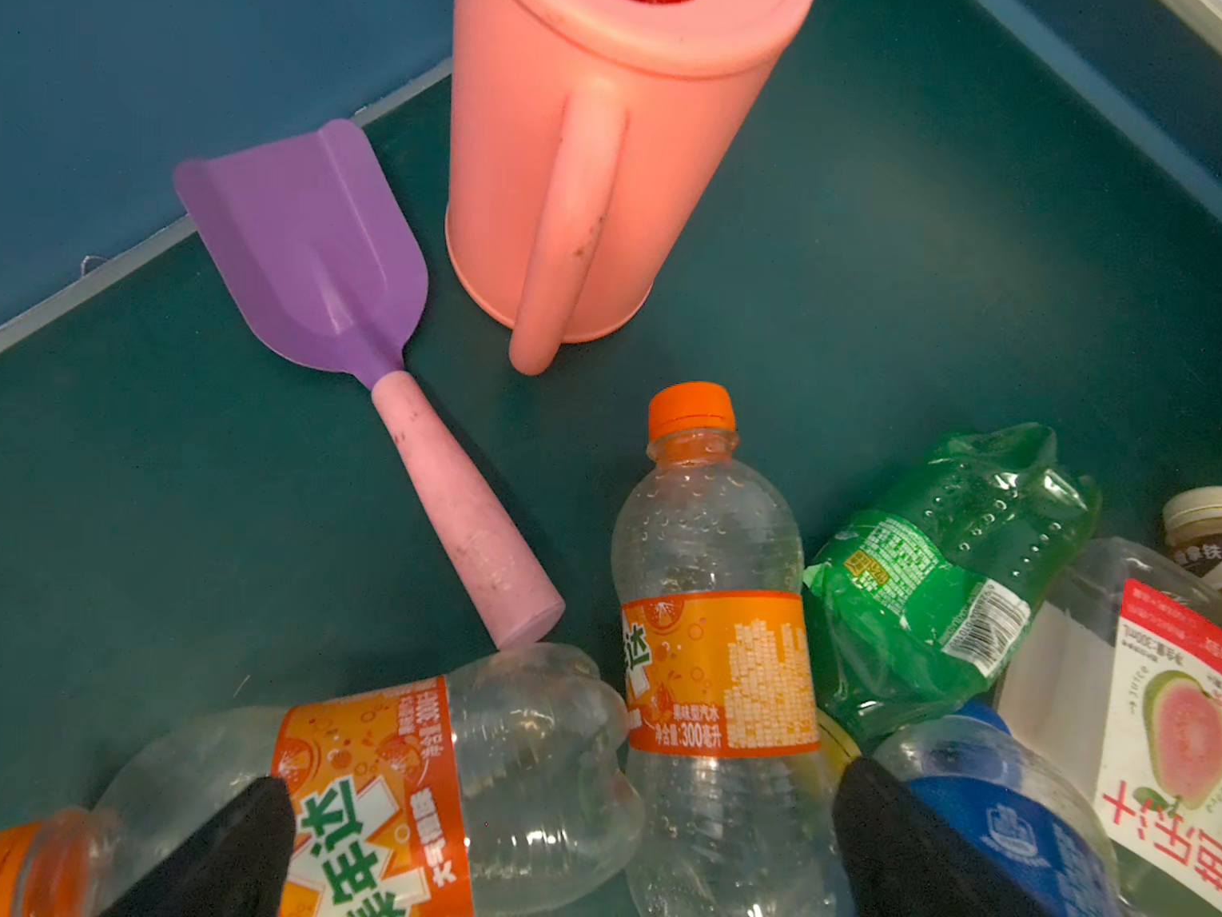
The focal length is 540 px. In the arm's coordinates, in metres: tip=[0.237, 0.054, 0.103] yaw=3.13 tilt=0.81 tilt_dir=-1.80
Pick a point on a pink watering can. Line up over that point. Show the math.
Pink watering can: at (616, 59)
Where the gripper would land: (514, 769)
Offset right in the picture ~ 0.012 m
Offset up in the picture ~ 0.145 m
Picture right, in the arm's axes = (cos(yaw), sin(yaw)) = (cos(3.13), sin(3.13)) = (-1.000, 0.012)
Picture up, in the arm's axes = (-sin(yaw), cos(yaw)) = (-0.012, -1.000)
Move = offset right * picture right + offset up * picture up = 0.012 * (-1.000, 0.012) + 0.145 * (-0.012, -1.000) = (-0.014, -0.145) m
New position = tip + move = (0.237, 0.054) + (-0.014, -0.145) = (0.223, -0.091) m
Distance to move = sqrt((-0.014)**2 + (-0.145)**2) = 0.146 m
Already lined up (within 0.02 m)? 0.146 >= 0.02, so no
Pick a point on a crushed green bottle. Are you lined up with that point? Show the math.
Crushed green bottle: at (925, 585)
Where the gripper would land: (514, 769)
Offset right in the picture ~ 0.159 m
Offset up in the picture ~ 0.049 m
Picture right, in the arm's axes = (cos(yaw), sin(yaw)) = (cos(3.13), sin(3.13)) = (-1.000, 0.012)
Picture up, in the arm's axes = (-sin(yaw), cos(yaw)) = (-0.012, -1.000)
Move = offset right * picture right + offset up * picture up = 0.159 * (-1.000, 0.012) + 0.049 * (-0.012, -1.000) = (-0.160, -0.047) m
New position = tip + move = (0.237, 0.054) + (-0.160, -0.047) = (0.077, 0.007) m
Distance to move = sqrt((-0.160)**2 + (-0.047)**2) = 0.167 m
Lined up (within 0.02 m)? 0.167 >= 0.02, so no
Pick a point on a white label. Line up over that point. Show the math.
White label: at (1170, 762)
Where the gripper would land: (514, 769)
Offset right in the picture ~ 0.230 m
Offset up in the picture ~ -0.007 m
Picture right, in the arm's axes = (cos(yaw), sin(yaw)) = (cos(3.13), sin(3.13)) = (-1.000, 0.012)
Picture up, in the arm's axes = (-sin(yaw), cos(yaw)) = (-0.012, -1.000)
Move = offset right * picture right + offset up * picture up = 0.230 * (-1.000, 0.012) + (-0.007) * (-0.012, -1.000) = (-0.230, 0.010) m
New position = tip + move = (0.237, 0.054) + (-0.230, 0.010) = (0.007, 0.064) m
Distance to move = sqrt((-0.230)**2 + 0.010**2) = 0.230 m
Already lined up (within 0.02 m)? 0.230 >= 0.02, so no
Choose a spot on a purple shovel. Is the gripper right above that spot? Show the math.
Purple shovel: at (291, 205)
Where the gripper would land: (514, 769)
Offset right in the picture ~ -0.082 m
Offset up in the picture ~ 0.180 m
Picture right, in the arm's axes = (cos(yaw), sin(yaw)) = (cos(3.13), sin(3.13)) = (-1.000, 0.012)
Picture up, in the arm's axes = (-sin(yaw), cos(yaw)) = (-0.012, -1.000)
Move = offset right * picture right + offset up * picture up = -0.082 * (-1.000, 0.012) + 0.180 * (-0.012, -1.000) = (0.080, -0.181) m
New position = tip + move = (0.237, 0.054) + (0.080, -0.181) = (0.317, -0.127) m
Distance to move = sqrt(0.080**2 + (-0.181)**2) = 0.198 m
Lined up (within 0.02 m)? 0.198 >= 0.02, so no
